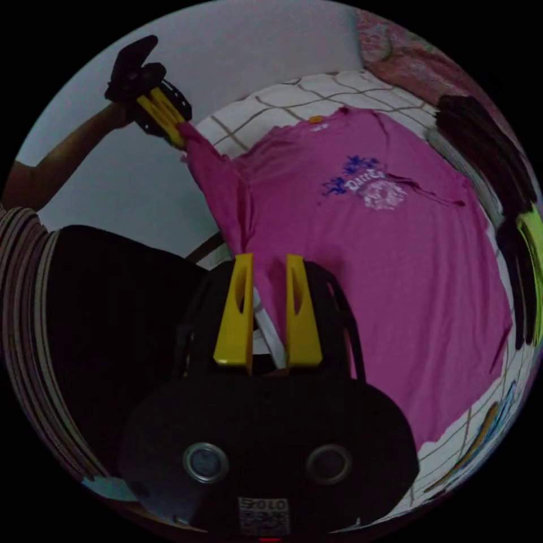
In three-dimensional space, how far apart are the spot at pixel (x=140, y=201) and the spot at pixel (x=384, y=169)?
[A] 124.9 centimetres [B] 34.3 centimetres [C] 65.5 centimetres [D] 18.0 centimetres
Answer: [A] 124.9 centimetres
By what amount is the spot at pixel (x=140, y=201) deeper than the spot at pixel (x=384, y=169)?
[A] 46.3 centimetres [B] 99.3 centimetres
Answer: [A] 46.3 centimetres
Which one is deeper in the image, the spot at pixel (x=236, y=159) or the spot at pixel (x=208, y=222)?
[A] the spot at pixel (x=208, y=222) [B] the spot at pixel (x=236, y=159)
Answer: [A] the spot at pixel (x=208, y=222)
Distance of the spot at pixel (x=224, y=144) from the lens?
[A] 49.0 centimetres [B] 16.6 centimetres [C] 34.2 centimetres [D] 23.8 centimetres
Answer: [A] 49.0 centimetres
